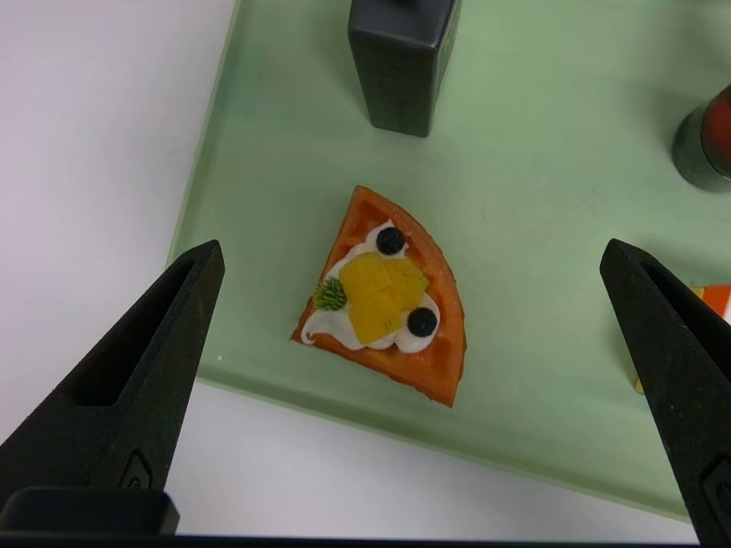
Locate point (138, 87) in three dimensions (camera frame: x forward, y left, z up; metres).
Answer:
(0.287, 0.132, 0.109)

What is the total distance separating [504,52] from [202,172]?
17.8cm

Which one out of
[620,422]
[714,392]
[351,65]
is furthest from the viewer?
[351,65]

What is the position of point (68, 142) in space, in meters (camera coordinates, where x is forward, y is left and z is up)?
(0.290, 0.174, 0.077)

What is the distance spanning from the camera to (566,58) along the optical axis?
262 mm

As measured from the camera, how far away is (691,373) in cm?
8.2

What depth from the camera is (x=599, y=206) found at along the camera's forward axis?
25.7 centimetres

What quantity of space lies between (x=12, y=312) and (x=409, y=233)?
24.0cm

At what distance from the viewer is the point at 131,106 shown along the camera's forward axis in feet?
0.941

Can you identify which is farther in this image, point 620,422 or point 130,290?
point 130,290

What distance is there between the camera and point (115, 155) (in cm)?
28.7

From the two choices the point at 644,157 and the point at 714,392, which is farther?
the point at 644,157

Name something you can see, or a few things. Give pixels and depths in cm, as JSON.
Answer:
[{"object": "waffle slice", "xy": [387, 301], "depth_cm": 21.4}, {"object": "dark pump bottle", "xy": [402, 61], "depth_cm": 18.1}]

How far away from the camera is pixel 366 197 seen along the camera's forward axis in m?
0.234

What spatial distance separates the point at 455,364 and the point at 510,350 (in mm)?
45

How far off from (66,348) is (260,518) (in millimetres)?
148

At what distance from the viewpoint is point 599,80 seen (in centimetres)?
26.0

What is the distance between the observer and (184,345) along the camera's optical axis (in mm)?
95
